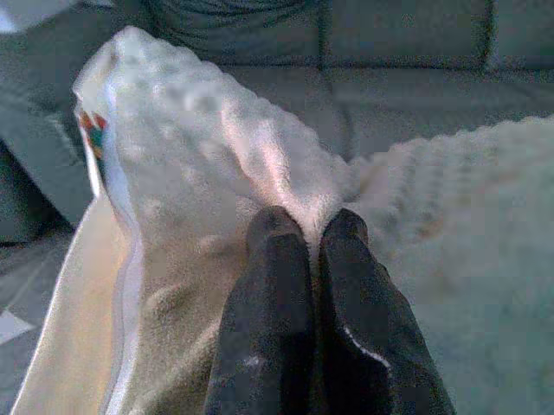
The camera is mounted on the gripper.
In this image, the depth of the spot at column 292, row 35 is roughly 1006 mm.
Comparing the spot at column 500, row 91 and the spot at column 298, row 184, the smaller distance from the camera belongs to the spot at column 298, row 184.
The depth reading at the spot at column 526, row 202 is 114 mm.
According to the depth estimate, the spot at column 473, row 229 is 108 mm from the camera.
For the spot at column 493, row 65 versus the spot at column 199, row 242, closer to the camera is the spot at column 199, row 242.
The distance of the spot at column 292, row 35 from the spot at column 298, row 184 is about 1025 mm.
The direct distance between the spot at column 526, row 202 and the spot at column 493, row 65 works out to 1153 mm.
